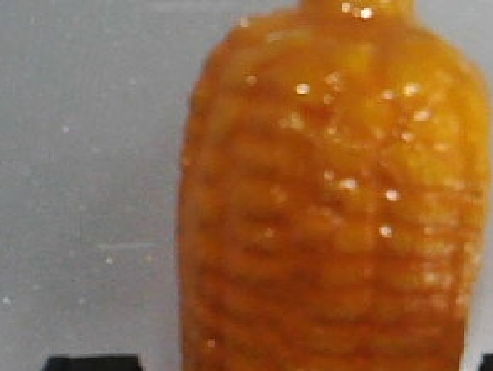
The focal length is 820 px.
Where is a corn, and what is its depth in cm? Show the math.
Pixel: (336, 160)
Opposite edges: (182, 293), (468, 298)
Span in the image = √((468 − 182)² + (298 − 293)²) = 286 px
True span ≈ 3.7 cm
Distance from the camera = focal length × true span / span in the image = 820 × 3.7 / 286 = 10.6 cm
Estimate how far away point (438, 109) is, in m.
0.099
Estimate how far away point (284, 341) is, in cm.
10.0
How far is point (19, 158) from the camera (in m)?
0.140
